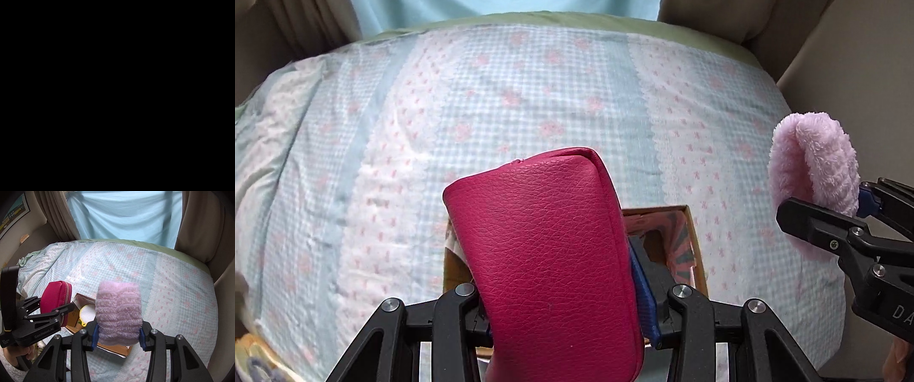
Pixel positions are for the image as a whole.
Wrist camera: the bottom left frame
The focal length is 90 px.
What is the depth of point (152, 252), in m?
0.60
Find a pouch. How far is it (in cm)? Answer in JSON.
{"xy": [56, 302], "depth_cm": 14.3}
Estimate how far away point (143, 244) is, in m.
0.67
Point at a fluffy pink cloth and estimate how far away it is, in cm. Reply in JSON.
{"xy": [118, 314], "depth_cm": 8.5}
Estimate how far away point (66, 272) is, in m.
0.65
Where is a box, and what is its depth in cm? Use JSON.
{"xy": [117, 350], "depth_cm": 28.4}
